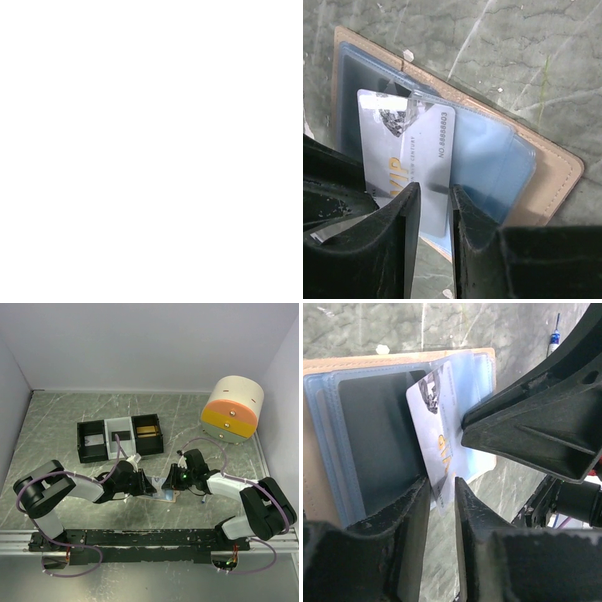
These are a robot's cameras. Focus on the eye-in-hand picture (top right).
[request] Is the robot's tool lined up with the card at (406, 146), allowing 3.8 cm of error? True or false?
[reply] true
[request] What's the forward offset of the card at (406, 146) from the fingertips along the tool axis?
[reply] 2 cm
